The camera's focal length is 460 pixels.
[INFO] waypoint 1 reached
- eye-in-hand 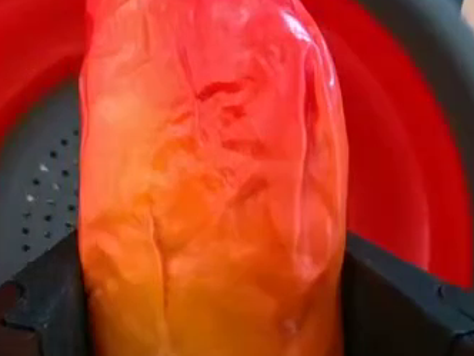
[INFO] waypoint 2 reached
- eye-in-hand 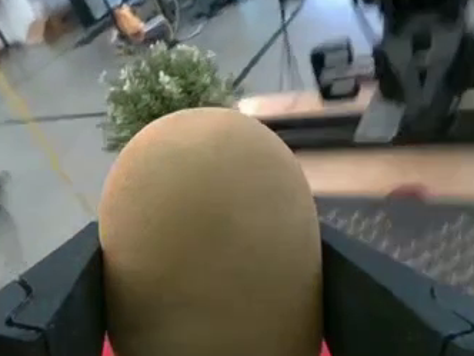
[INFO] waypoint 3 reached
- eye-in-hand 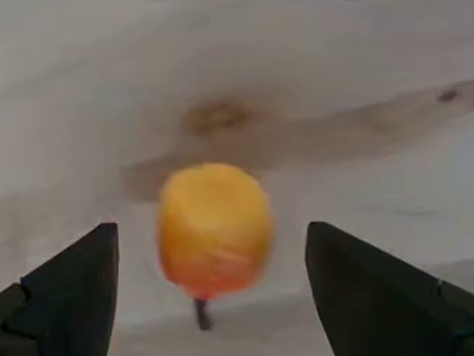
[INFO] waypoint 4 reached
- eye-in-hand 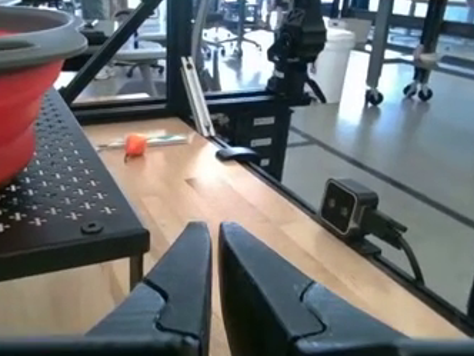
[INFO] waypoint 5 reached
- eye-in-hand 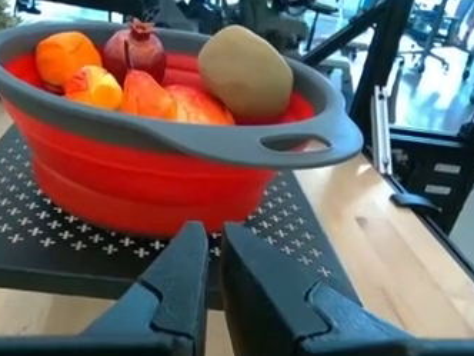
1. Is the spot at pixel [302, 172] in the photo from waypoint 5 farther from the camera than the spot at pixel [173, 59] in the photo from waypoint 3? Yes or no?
yes
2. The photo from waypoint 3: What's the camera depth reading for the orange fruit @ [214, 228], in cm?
approximately 10.1 centimeters
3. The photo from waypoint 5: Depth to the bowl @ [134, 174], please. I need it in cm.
approximately 20.0 centimeters
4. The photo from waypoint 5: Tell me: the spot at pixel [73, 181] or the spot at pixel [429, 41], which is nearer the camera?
the spot at pixel [73, 181]
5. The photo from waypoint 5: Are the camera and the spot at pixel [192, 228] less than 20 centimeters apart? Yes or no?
yes
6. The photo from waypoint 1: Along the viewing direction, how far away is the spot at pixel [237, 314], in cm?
approximately 7.9 centimeters
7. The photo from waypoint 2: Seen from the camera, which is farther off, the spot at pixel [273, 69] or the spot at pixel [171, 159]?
the spot at pixel [273, 69]
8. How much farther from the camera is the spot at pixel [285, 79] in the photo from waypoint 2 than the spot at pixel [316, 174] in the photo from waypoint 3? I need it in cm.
296.4 centimeters
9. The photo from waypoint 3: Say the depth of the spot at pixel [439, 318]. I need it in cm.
approximately 6.8 centimeters
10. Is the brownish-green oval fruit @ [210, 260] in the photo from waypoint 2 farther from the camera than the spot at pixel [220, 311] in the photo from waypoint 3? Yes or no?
no
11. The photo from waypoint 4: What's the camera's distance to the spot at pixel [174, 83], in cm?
approximately 81.4 centimeters
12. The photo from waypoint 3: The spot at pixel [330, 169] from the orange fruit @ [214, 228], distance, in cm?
approximately 4.6 centimeters
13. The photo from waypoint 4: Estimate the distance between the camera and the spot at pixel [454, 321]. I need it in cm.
approximately 38.9 centimeters
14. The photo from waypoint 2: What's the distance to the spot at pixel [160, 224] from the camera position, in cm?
approximately 8.5 centimeters
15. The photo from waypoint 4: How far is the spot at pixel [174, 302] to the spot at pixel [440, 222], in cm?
approximately 262.8 centimeters
